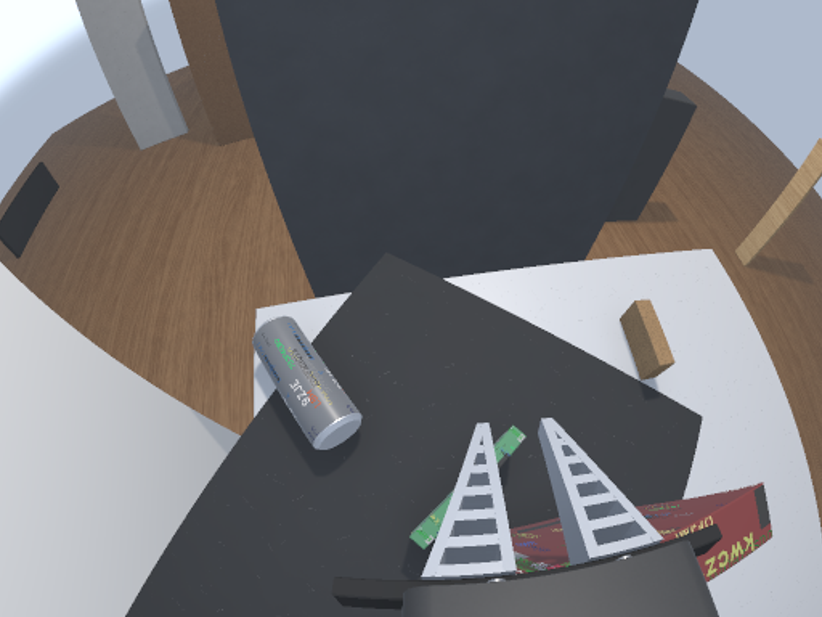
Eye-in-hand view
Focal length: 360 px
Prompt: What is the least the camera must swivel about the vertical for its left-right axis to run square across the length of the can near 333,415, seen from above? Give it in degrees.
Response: Approx. 36°

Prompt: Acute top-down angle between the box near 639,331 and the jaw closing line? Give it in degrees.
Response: Approx. 85°

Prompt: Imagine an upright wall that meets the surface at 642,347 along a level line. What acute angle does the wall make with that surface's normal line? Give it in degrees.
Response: Approx. 89°

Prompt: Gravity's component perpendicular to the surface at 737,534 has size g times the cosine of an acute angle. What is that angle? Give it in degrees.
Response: Approx. 0°

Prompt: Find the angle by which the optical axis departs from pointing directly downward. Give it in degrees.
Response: Approx. 32°

